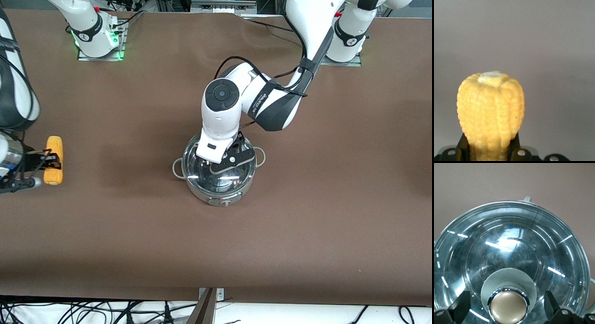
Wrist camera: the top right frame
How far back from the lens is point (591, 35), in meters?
0.302 m.
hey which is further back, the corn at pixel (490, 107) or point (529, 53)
Point (529, 53).
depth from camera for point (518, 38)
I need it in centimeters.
30.9 cm.
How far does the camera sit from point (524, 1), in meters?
0.291 m.
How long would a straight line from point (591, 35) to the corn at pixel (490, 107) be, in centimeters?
24.3 cm.
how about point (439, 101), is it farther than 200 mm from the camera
Yep.
